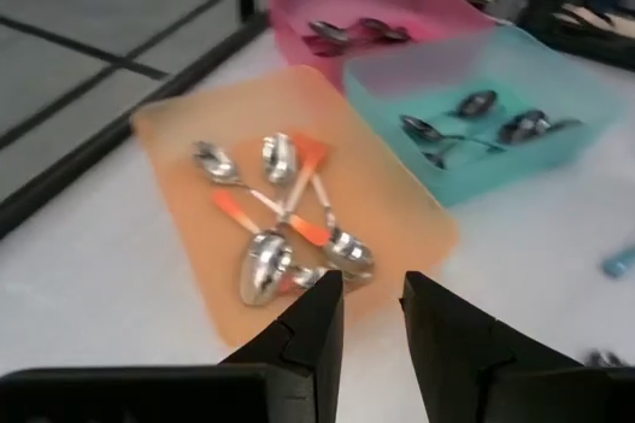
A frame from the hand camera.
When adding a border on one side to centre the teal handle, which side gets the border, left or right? right
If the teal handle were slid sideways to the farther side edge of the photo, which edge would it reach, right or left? left
